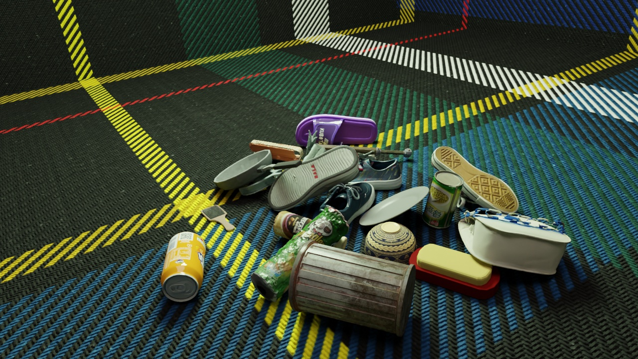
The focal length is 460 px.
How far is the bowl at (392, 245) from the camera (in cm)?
97.9
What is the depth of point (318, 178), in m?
1.12
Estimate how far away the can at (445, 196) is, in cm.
104.5
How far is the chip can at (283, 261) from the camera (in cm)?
91.5
